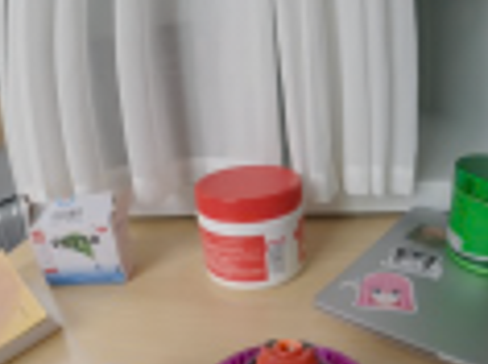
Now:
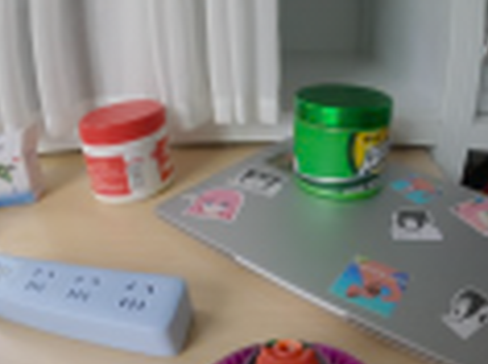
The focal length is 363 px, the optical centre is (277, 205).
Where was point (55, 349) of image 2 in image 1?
out of view
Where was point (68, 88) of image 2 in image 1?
[162, 145]
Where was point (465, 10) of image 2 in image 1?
out of view
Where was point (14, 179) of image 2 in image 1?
[98, 255]
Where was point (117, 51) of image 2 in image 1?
[223, 105]
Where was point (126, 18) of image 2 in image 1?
[235, 66]
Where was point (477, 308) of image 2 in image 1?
out of view
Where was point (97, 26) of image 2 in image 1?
[196, 73]
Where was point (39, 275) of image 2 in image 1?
out of view
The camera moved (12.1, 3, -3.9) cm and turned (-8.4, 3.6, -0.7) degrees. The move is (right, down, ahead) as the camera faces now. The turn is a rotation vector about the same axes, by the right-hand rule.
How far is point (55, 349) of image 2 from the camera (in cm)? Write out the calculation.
In image 1: out of view, so can't triangulate
Depth ~ 19.9 cm
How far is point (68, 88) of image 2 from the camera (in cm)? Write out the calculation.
In image 1: (162, 145)
Lens distortion: too large to triangulate
Depth ~ 38.2 cm
